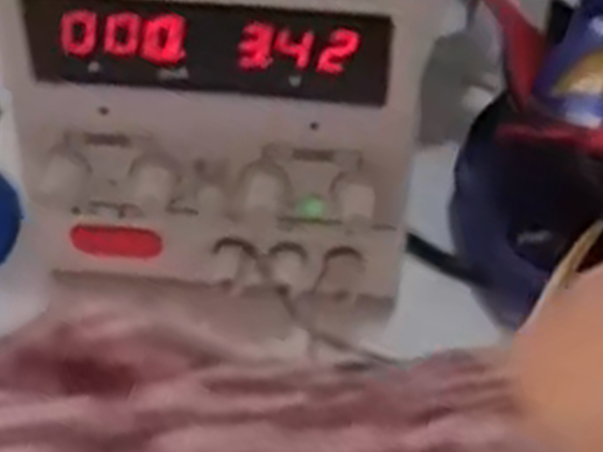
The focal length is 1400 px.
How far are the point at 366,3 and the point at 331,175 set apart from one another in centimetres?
7.1

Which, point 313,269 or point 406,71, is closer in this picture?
point 406,71

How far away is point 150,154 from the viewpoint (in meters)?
0.447

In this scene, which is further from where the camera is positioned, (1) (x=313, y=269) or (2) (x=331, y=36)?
(1) (x=313, y=269)

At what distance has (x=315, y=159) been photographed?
1.461 ft

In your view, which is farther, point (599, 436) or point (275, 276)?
point (275, 276)

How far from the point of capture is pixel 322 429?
0.878 feet

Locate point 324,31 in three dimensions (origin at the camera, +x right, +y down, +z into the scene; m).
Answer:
(0.007, -0.057, 0.407)

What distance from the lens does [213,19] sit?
410mm

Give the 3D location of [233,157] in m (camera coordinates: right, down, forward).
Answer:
(-0.022, -0.022, 0.446)

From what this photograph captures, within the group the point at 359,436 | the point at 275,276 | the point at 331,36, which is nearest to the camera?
the point at 359,436

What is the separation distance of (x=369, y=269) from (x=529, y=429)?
202 mm

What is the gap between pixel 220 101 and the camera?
433 mm

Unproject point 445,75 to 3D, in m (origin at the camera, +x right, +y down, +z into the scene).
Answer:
(0.059, -0.062, 0.578)

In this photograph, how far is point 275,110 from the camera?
0.432m

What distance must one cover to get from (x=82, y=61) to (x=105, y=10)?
0.070 feet

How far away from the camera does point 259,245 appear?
18.85 inches

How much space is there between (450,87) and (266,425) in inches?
13.24

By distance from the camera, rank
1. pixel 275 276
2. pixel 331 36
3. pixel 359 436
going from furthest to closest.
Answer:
pixel 275 276, pixel 331 36, pixel 359 436

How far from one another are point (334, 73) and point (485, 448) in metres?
0.166

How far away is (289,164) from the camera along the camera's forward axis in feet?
1.465

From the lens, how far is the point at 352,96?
424mm

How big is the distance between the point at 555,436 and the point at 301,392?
51 millimetres
